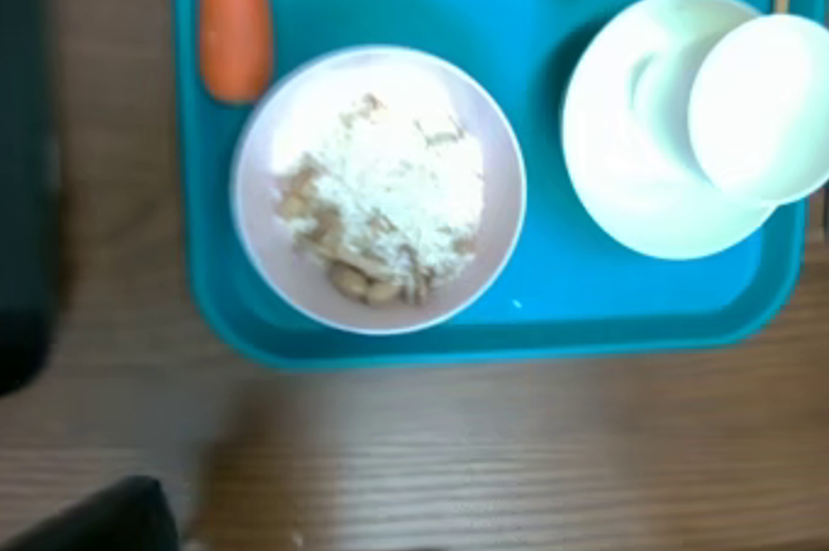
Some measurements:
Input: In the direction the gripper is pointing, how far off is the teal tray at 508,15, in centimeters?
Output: 31.0 centimeters
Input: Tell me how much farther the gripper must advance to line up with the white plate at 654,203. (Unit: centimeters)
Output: 28.6 centimeters
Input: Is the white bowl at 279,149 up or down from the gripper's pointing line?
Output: down
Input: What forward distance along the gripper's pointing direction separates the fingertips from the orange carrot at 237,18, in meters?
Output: 0.255 meters
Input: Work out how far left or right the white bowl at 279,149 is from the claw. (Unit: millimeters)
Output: left: 110 millimeters
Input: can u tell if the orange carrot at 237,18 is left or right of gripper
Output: left
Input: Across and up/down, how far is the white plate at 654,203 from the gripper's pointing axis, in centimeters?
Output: right: 6.1 centimeters, then down: 8.3 centimeters
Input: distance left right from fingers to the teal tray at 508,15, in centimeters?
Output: left: 1.0 centimeters
